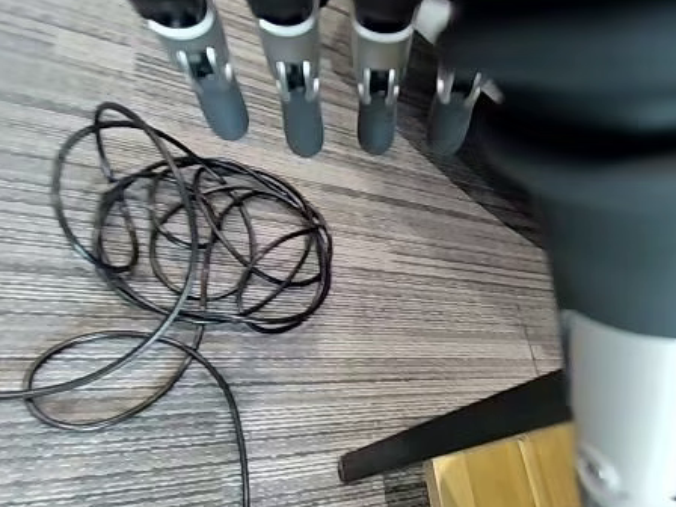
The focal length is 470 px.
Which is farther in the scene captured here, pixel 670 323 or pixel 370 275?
pixel 370 275

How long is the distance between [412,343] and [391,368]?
0.148 feet

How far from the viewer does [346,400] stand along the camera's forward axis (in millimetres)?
428

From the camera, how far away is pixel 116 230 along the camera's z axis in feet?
1.382

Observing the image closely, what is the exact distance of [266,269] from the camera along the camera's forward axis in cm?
46.9

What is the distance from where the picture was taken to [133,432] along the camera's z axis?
340mm

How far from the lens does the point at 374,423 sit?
42.8 cm

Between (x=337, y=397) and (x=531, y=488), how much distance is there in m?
0.181

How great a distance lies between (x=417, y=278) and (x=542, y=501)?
10.85 inches

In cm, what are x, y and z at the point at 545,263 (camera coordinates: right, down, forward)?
(30.7, 1.5, 68.8)

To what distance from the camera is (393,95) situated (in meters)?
0.151

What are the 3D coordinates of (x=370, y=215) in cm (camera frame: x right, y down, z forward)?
(3.8, -4.5, 57.3)

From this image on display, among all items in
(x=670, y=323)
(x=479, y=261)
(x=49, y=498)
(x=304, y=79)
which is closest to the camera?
(x=670, y=323)

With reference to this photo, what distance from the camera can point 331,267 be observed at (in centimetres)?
49.3

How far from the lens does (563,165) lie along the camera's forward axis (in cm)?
6.0

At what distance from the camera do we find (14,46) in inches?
18.72

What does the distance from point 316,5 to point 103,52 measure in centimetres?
47.2

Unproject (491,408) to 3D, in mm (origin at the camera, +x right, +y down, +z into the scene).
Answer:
(82, 83, 241)

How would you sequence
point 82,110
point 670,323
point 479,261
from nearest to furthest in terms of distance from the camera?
point 670,323 < point 82,110 < point 479,261

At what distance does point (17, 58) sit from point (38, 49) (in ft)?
0.078

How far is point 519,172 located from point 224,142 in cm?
49.6

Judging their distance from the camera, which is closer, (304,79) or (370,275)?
(304,79)

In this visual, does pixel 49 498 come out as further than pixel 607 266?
Yes
